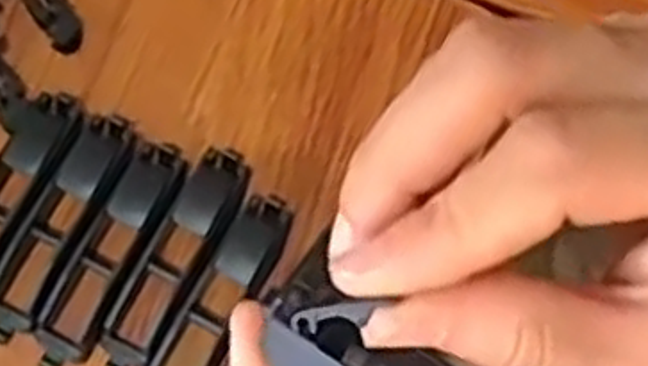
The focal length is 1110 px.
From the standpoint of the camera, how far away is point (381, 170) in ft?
0.640

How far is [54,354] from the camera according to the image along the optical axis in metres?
0.334

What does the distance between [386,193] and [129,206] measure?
160 mm

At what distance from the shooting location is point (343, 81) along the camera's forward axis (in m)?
0.371

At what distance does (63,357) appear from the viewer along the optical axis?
0.335 meters

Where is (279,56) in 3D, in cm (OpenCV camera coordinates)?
(-1.5, -4.2, 37.3)

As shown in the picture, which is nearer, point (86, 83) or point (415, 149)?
point (415, 149)

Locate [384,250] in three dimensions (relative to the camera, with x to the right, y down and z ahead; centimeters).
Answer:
(1.0, 1.2, 19.2)

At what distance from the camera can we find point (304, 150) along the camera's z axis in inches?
14.39

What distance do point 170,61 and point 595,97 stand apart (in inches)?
8.18

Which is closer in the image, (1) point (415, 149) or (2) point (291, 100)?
(1) point (415, 149)

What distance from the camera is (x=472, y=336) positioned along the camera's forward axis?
194 mm

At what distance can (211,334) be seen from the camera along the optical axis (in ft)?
1.100

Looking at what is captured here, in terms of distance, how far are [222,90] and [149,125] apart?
0.027 meters

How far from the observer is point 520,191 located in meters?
0.181

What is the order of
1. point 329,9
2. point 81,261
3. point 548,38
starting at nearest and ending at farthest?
1. point 548,38
2. point 81,261
3. point 329,9

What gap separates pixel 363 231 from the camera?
20.0 centimetres

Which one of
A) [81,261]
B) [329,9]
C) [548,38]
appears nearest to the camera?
[548,38]

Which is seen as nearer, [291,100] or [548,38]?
[548,38]

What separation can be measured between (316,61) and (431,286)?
0.192 meters

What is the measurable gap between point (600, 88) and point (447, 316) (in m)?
0.046

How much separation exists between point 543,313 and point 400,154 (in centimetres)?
3.8

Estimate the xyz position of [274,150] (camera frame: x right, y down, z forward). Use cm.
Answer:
(-1.6, -1.1, 36.5)
